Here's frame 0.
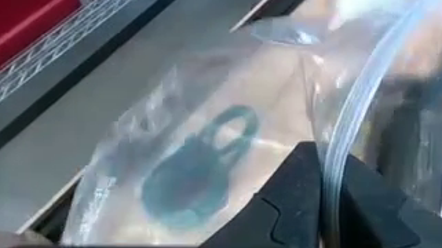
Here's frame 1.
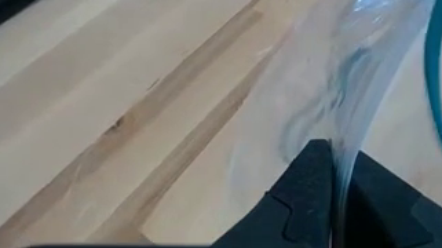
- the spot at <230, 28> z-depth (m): 0.33
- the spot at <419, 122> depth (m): 0.27
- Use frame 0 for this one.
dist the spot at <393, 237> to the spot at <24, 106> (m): 1.73
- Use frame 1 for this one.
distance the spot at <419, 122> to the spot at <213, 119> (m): 0.13
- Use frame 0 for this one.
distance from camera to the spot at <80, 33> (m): 1.56
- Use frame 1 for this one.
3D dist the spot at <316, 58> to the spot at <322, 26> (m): 0.03
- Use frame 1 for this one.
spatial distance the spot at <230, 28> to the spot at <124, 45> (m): 0.08
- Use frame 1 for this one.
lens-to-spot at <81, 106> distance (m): 0.30
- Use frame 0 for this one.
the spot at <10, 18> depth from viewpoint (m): 1.42
